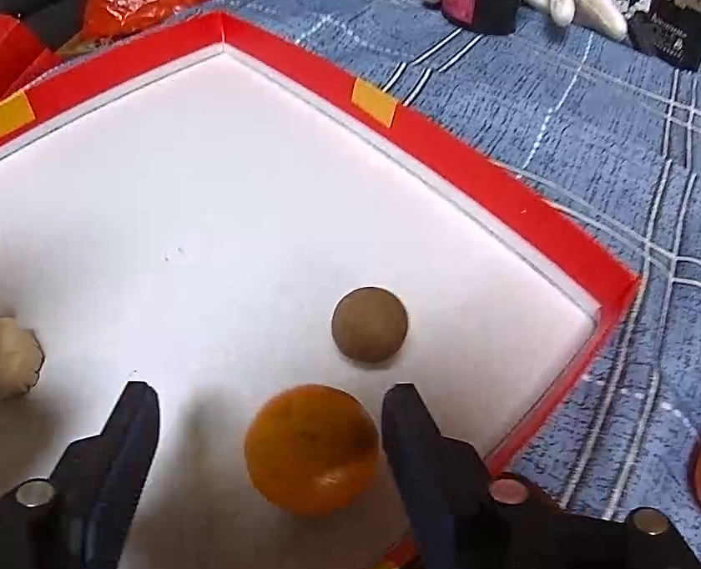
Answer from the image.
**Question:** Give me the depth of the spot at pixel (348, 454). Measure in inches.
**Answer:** 4.7

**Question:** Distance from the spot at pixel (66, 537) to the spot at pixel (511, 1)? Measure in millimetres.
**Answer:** 366

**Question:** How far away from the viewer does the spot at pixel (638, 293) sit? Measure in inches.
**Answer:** 7.3

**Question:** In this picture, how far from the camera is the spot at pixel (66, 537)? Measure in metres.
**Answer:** 0.063

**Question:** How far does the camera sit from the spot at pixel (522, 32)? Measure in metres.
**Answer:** 0.325

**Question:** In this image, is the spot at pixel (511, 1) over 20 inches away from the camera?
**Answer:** no

